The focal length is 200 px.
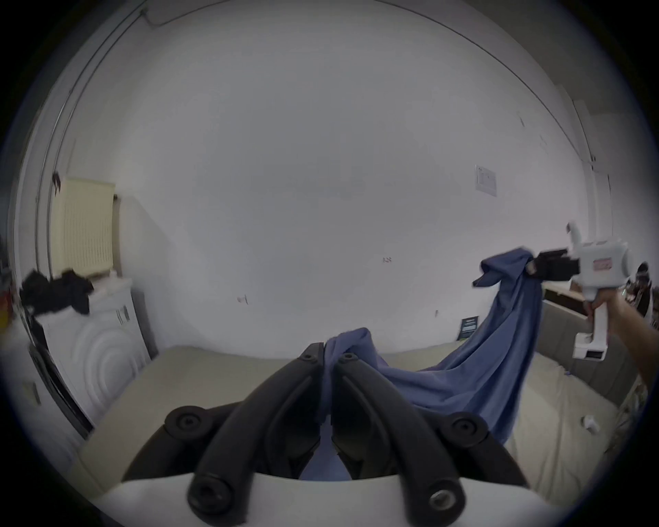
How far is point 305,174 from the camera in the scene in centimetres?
74.2

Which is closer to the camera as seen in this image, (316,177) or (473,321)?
(316,177)

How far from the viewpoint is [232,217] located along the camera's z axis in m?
0.737

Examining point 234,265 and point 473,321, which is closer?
point 234,265

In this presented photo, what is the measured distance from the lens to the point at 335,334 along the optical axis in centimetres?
85.7

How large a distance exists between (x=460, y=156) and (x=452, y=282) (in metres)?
0.688

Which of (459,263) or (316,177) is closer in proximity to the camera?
(316,177)

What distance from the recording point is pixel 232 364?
0.704m

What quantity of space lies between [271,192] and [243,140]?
28.6 centimetres

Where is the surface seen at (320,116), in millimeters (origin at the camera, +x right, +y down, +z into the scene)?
(-41, -656, 700)

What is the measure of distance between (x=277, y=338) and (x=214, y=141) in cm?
95.7

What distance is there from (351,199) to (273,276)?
0.459m

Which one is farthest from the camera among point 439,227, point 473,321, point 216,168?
point 473,321

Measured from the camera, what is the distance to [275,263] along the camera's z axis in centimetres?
78.7

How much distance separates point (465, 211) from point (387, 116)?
0.625m

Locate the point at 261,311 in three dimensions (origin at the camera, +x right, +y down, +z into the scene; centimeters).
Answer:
(-30.2, 20.7, 80.9)

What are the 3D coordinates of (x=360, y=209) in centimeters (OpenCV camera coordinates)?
(12.8, -23.2, 78.9)

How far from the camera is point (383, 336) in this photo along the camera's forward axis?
0.889 metres

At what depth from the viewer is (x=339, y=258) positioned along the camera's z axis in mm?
811

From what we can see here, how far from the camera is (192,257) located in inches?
29.21

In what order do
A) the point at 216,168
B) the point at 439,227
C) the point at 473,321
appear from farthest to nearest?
the point at 473,321 → the point at 439,227 → the point at 216,168

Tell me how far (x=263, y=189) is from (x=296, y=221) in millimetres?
198

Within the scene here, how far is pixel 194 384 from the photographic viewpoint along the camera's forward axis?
0.525 m
